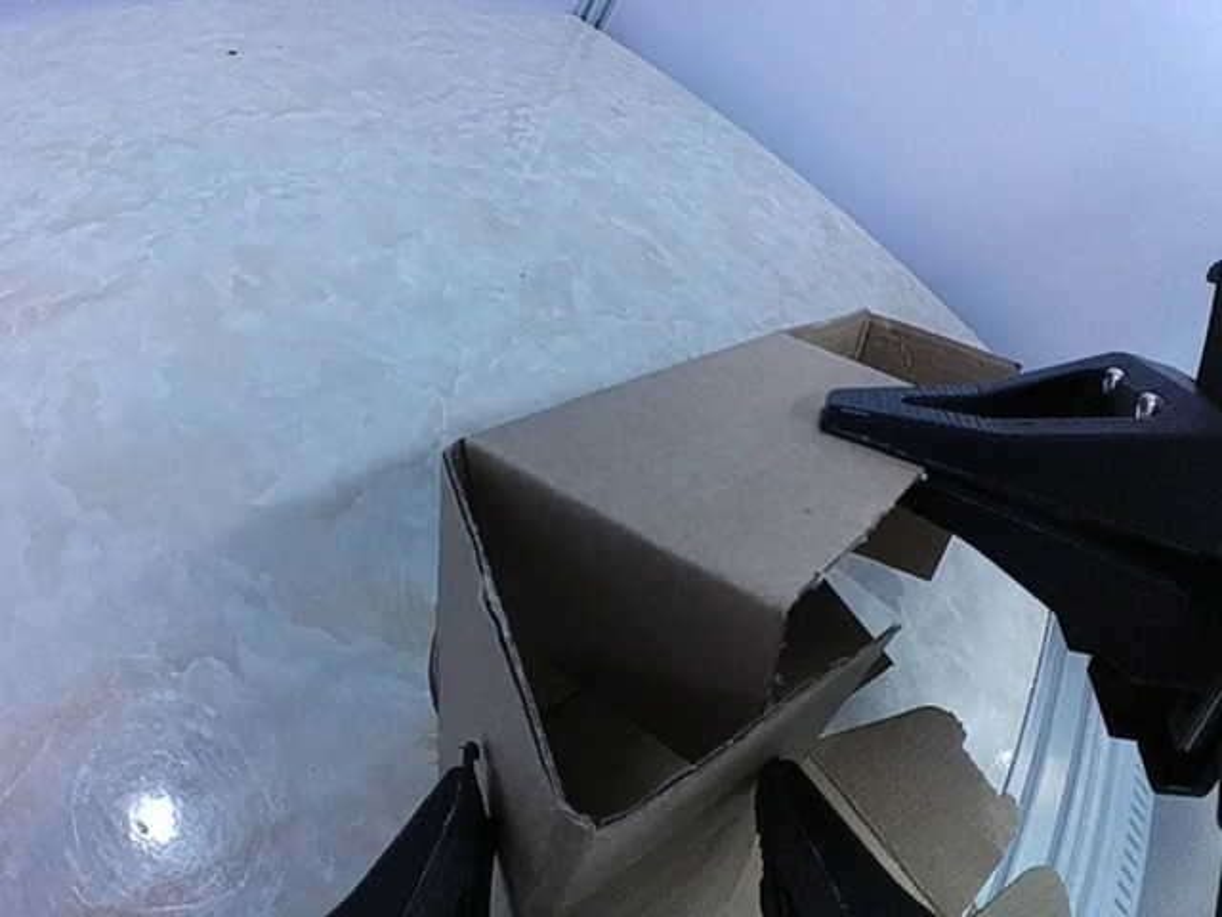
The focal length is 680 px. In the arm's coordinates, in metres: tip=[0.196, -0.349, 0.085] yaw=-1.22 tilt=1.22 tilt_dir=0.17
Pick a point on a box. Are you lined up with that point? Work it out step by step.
Box: pixel (646, 639)
Going straight down, the gripper lands at: (621, 793)
Gap right in the picture ≈ -0.004 m
Gap up in the picture ≈ 0.018 m
Picture right, in the arm's axes = (cos(yaw), sin(yaw)) = (cos(-1.22), sin(-1.22)) = (0.344, -0.939)
Picture up, in the arm's axes = (-sin(yaw), cos(yaw)) = (0.939, 0.344)
Move = gap right * picture right + gap up * picture up = -0.004 * (0.344, -0.939) + 0.018 * (0.939, 0.344) = (0.016, 0.010) m
New position = tip + move = (0.196, -0.349) + (0.016, 0.010) = (0.212, -0.339) m
Distance to move = sqrt(0.016^2 + 0.010^2) = 0.019 m
Lined up (within 0.02 m)? 0.019 < 0.02, so yes
